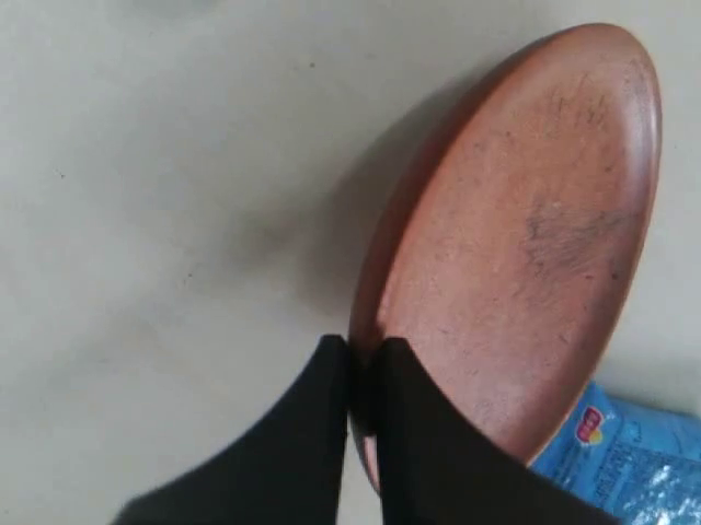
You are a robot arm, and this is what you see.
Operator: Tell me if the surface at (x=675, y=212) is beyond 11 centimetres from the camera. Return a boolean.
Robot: true
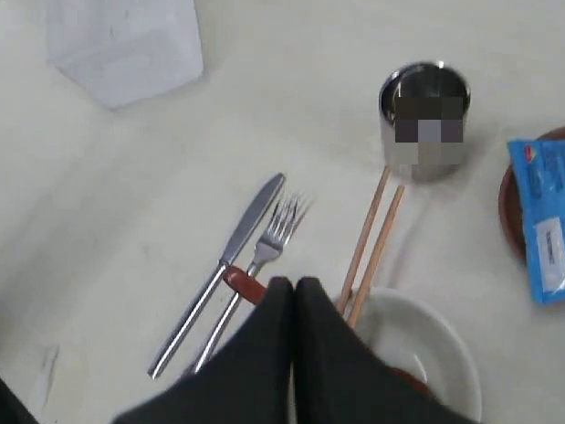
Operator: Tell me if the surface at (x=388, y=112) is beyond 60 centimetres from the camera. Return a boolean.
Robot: false
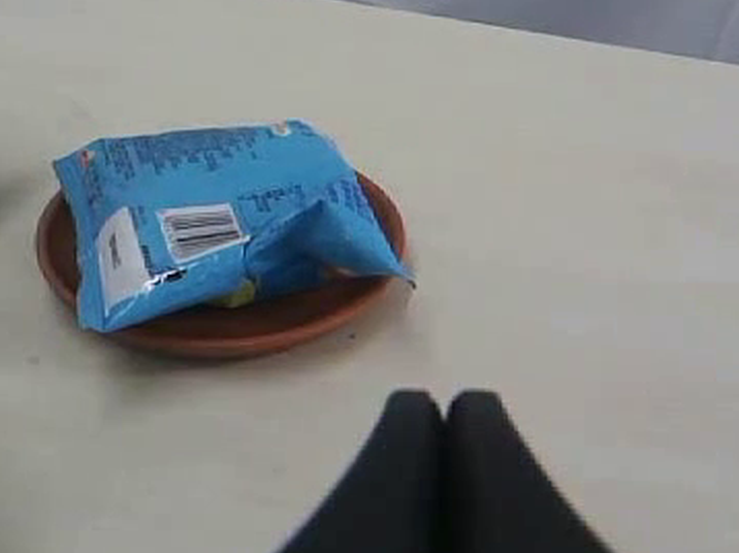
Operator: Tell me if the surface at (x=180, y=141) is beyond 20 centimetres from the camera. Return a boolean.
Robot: true
